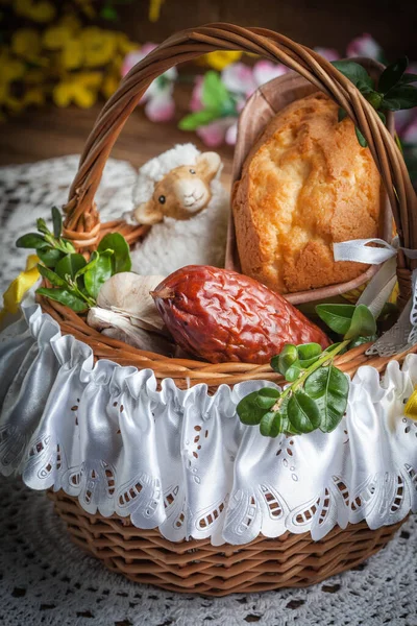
Input: Which is the more faraway one, the lamb figurine located at <180, 212> or the boxwood sprig located at <310, 379>? Use a full sentence.
Output: Looking at the lamb figurine located at <180, 212> and the boxwood sprig located at <310, 379>, the one further back is the lamb figurine.
Input: What width must the gripper clear to close on the garlic bulb located at <130, 313>? Use a full sentence.
Output: The physical width of the garlic bulb located at <130, 313> comes out to 2 inches.
Input: how wide is the boxwood sprig located at <310, 379>, more than 0.74 inches? Write 1 for yes and 0 for no.
Output: 1
